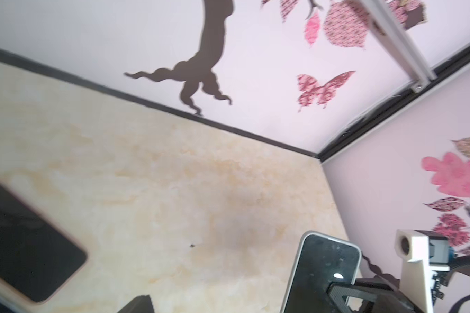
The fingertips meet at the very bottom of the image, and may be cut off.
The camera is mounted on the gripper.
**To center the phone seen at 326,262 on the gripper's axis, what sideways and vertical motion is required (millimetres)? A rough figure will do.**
78 right, 122 down

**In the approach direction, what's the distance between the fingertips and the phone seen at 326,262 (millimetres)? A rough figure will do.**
144

